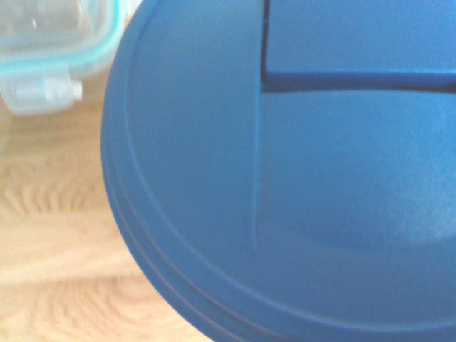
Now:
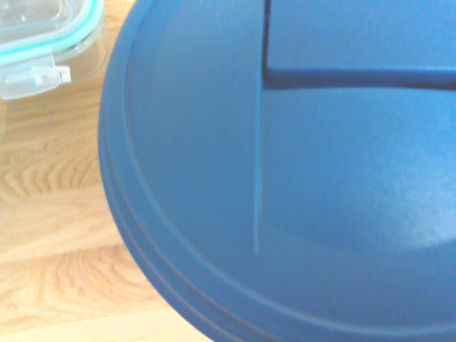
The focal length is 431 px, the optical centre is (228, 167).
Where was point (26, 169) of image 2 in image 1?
[27, 185]
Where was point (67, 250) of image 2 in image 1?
[63, 276]
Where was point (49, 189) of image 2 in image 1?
[49, 209]
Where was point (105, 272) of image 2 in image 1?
[102, 304]
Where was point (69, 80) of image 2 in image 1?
[80, 96]
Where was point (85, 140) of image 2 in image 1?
[91, 159]
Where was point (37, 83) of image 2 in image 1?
[47, 97]
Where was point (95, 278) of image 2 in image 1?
[91, 309]
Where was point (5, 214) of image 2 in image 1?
[0, 231]
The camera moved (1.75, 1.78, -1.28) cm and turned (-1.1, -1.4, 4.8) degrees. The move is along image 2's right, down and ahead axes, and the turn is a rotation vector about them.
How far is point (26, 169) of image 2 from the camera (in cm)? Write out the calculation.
In image 1: (27, 185)
Lens distortion: small
Without the rotation = (27, 185) rotated by (1.1, 1.4, -4.8) degrees = (42, 193)
Parallax in y = 193 - 169 = 24 px
Pixels from centre = 193 - 167 = 26 px
Depth = (focal length * move down - pixels from centre * move ahead) / parallax = (431 * 1.78 - 26 * (-1.28)) / 24 = (767.18 - (-33.28)) / 24 = 800.46 / 24 = 33.4 cm
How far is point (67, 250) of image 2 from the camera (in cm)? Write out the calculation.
In image 1: (63, 276)
Lens distortion: small
Without the rotation = (63, 276) rotated by (1.1, 1.4, -4.8) degrees = (85, 279)
Parallax in y = 279 - 250 = 29 px
Pixels from centre = 279 - 167 = 112 px
Depth = (focal length * move down - pixels from centre * move ahead) / parallax = (431 * 1.78 - 112 * (-1.28)) / 29 = (767.18 - (-143.36)) / 29 = 910.54 / 29 = 31.4 cm
